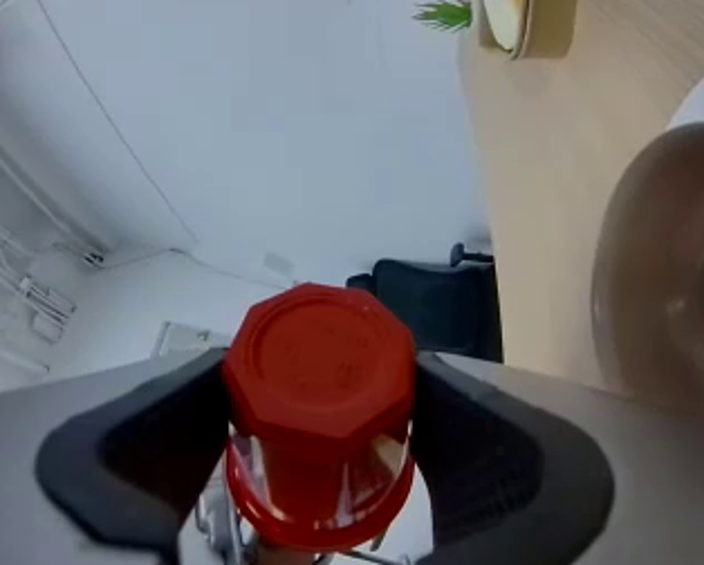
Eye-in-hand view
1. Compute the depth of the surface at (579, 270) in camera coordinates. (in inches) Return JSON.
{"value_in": 10.1}
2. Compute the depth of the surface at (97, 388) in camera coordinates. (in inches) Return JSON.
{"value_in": 2.8}
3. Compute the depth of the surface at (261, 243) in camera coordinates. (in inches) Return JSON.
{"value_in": 74.9}
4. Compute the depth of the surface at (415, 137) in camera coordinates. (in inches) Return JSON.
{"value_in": 42.4}
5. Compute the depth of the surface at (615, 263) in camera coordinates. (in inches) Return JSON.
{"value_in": 5.5}
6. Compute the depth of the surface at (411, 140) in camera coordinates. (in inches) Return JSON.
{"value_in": 42.8}
